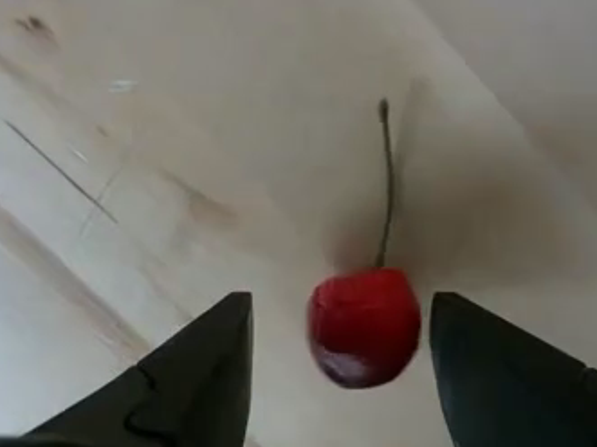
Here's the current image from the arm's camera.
Operator: Relative to my fingertips, how far to the side is the stem? Report lengths in millimeters.
Robot: 8 millimetres to the right
Operator: What planar move lines the claw up with the small red cherry seen at <361, 305>, no forward motion? Report lengths in millimeters.
Robot: 1 millimetre to the right, then 5 millimetres up
Operator: How far is the stem in front of your fingers, counting only the gripper's forward direction? Report lengths in millimeters.
Robot: About 16 millimetres
Operator: up/down in my cam frame to face the stem
Robot: Up
